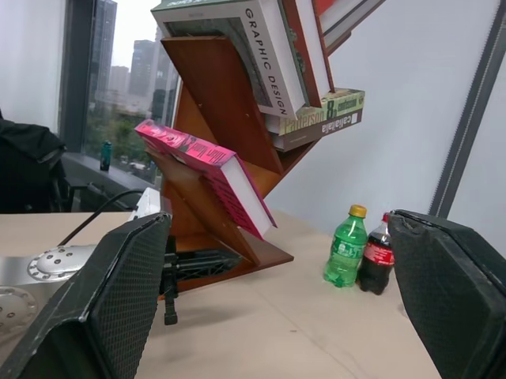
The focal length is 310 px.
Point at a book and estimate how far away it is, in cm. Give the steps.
Location: (201, 170)
Opposite edges: (168, 127), (275, 223)
Span in pixels = √((275 − 168)² + (223 − 127)²) = 144 px
Real span ≈ 20.9 cm
Distance from the camera = focal length × real span / span in pixels = 310 × 20.9 / 144 = 45.0 cm
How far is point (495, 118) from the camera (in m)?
0.74
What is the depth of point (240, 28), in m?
0.36
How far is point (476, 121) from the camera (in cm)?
76.5
